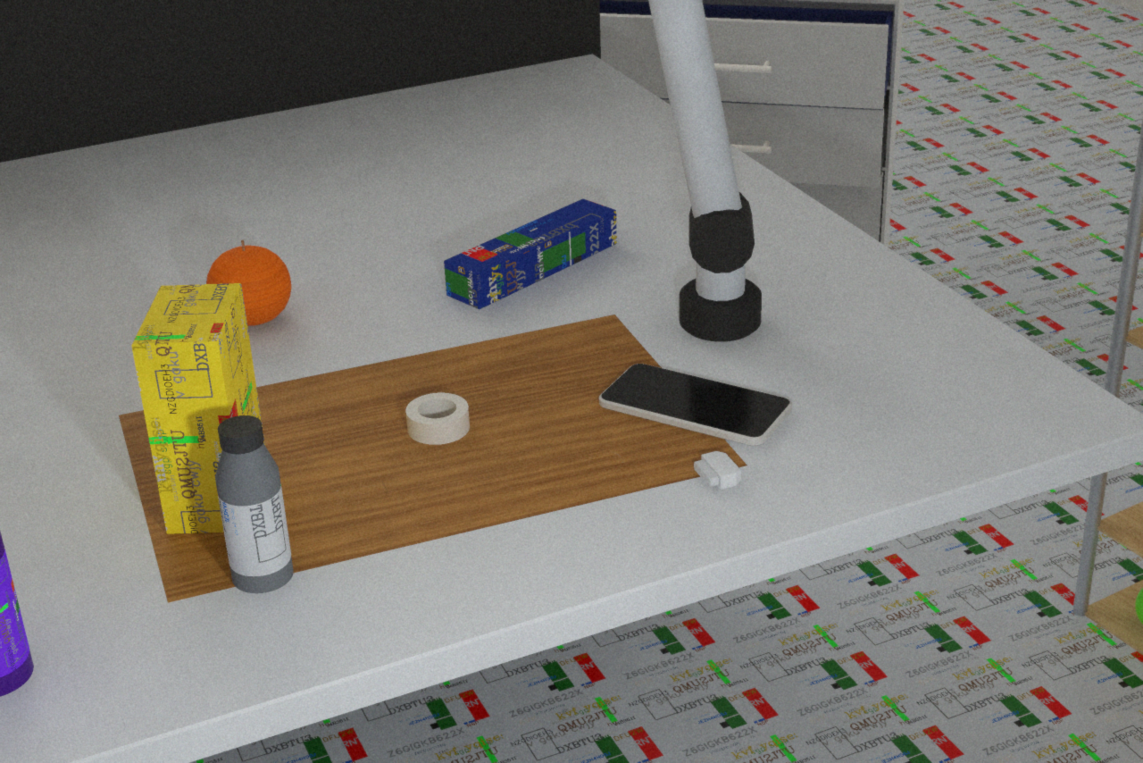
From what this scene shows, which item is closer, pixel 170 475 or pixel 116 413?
pixel 170 475

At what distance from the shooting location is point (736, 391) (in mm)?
1390

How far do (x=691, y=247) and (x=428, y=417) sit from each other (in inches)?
10.79

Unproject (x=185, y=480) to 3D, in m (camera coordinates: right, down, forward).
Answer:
(-0.285, 0.073, 1.226)

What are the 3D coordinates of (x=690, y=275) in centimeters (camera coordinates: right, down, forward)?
(11.5, -10.2, 160.4)

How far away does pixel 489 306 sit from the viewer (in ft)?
5.127

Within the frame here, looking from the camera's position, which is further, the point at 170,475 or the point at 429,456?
the point at 429,456

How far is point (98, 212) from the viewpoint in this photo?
1.789 metres

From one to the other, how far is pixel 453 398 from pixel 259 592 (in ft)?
0.873

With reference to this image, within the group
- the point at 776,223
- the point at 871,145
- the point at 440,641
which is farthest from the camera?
the point at 871,145

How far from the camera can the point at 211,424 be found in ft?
3.946

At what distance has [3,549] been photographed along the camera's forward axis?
106.7 centimetres

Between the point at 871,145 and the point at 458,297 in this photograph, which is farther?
the point at 871,145

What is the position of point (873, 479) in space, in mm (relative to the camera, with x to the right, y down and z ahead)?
(233, 75, 1283)

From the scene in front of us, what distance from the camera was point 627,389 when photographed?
1400 millimetres

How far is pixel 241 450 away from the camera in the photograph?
113.2cm

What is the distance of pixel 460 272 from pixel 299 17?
0.600 m

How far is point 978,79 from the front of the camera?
176.23 inches

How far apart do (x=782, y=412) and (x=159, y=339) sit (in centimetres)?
50.2

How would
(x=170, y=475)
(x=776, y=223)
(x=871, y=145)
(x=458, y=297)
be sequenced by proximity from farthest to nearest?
(x=871, y=145)
(x=776, y=223)
(x=458, y=297)
(x=170, y=475)

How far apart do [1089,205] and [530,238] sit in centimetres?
246.0

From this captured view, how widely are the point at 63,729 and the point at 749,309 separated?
0.695 meters

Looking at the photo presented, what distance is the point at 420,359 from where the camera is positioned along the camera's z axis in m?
1.475
